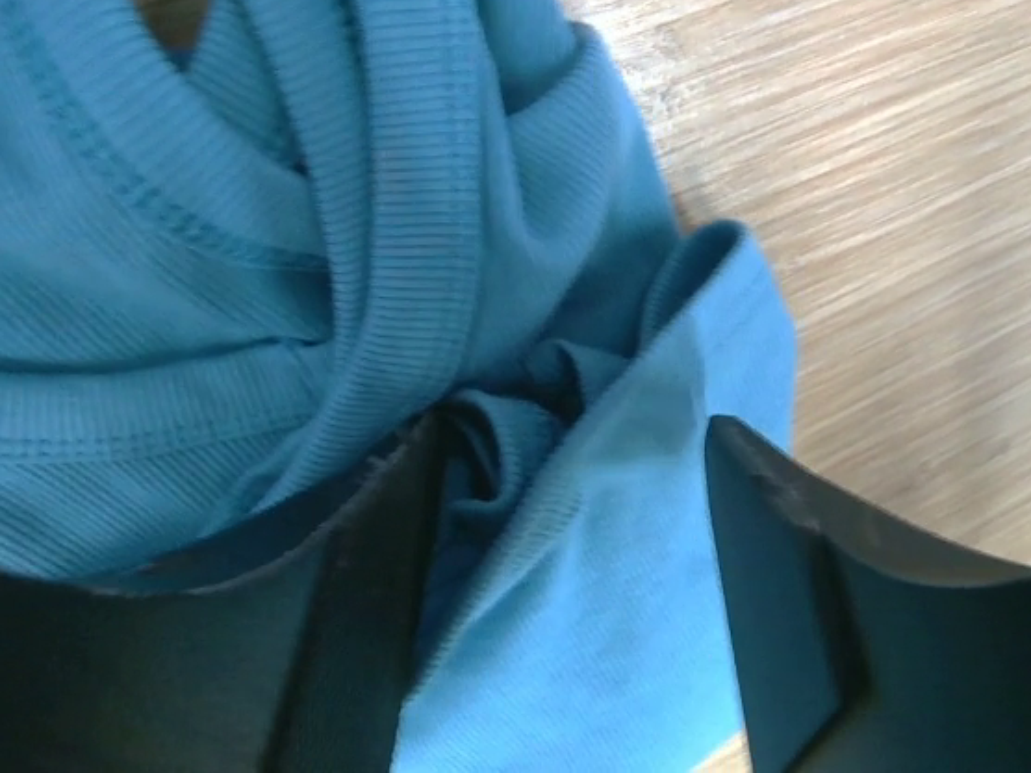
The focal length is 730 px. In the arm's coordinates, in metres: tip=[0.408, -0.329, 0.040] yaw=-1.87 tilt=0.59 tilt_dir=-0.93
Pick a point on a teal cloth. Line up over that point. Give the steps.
Teal cloth: pixel (306, 234)
Going straight down, the gripper lands at: (578, 421)
Gap right in the image ≈ -0.046 m
Gap up in the image ≈ 0.042 m
Image right, in the arm's axes = (cos(yaw), sin(yaw)) = (cos(-1.87), sin(-1.87)) = (-0.295, -0.956)
Image up, in the arm's axes = (-sin(yaw), cos(yaw)) = (0.956, -0.295)
Move = gap right × image right + gap up × image up = -0.046 × (-0.295, -0.956) + 0.042 × (0.956, -0.295) = (0.054, 0.032) m
New position = tip + move = (0.408, -0.329) + (0.054, 0.032) = (0.462, -0.297) m
Distance to move = √(0.054² + 0.032²) = 0.063 m
Already lined up (within 0.02 m)? 0.063 ≥ 0.02, so no
